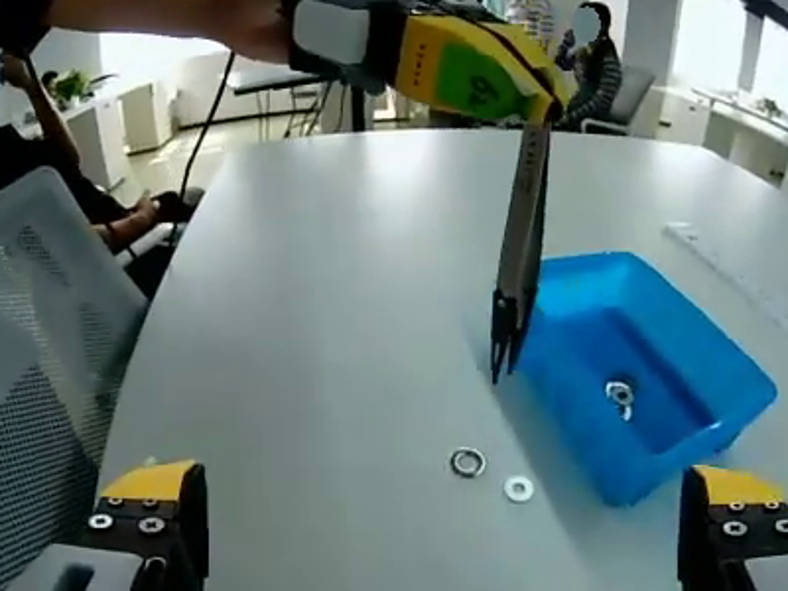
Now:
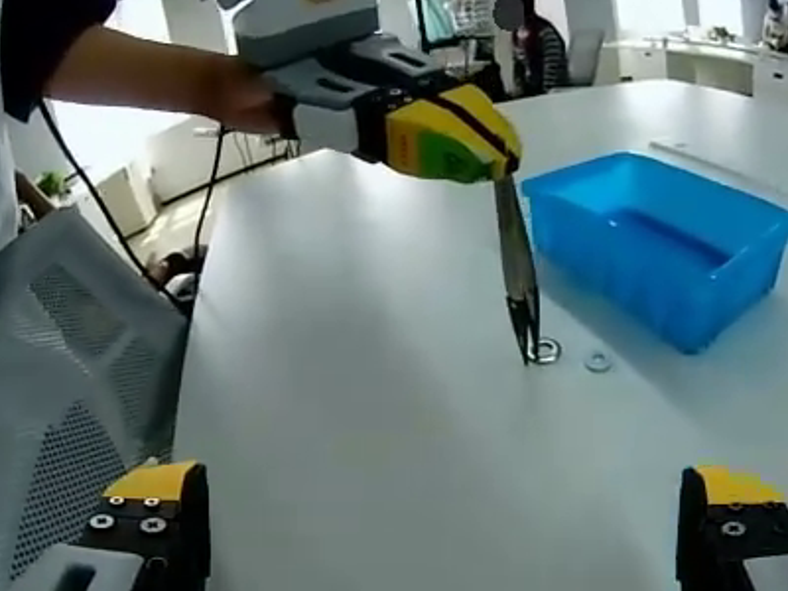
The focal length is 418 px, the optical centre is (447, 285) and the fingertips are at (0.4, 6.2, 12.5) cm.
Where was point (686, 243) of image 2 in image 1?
[659, 370]
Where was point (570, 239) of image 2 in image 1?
[536, 348]
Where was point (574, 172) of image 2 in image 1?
[563, 265]
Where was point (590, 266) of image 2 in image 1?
[548, 381]
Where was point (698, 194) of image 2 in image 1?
[687, 329]
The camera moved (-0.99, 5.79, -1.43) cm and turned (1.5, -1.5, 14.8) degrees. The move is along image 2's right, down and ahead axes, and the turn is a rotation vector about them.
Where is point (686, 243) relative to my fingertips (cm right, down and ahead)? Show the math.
In image 1: (659, 370)
Lens distortion: too large to triangulate
Depth ≈ 28.2 cm
Right of the camera ≈ 18.4 cm
Down from the camera ≈ -3.3 cm
From the fingertips = (right, down, depth) - fingertips = (18.4, -3.3, 28.2) - (0.4, 6.2, 12.5) = (18.0, -9.5, 15.7) cm
Would closing now pinch that exact spot? no
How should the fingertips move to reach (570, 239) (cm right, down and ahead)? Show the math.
In image 1: (536, 348)
Lens distortion: small
Without the rotation = (536, 348) rotated by (-1.5, 1.5, -14.8) degrees = (562, 333)
Disparity in y = 333 - 239 = 94 px
Pixels from centre = 333 - 285 = 48 px
Depth = (focal length × move down - pixels from centre × move ahead) / disparity = (418 × 5.79 - 48 × (-1.43)) / 94 = (2420.22 - (-68.64)) / 94 = 2488.86 / 94 = 26.5 cm
Right of the camera ≈ 8.1 cm
Down from the camera ≈ -3.0 cm
From the fingertips = (right, down, depth) - fingertips = (8.1, -3.0, 26.5) - (0.4, 6.2, 12.5) = (7.7, -9.2, 14.0) cm
Would closing now pinch that exact spot? no
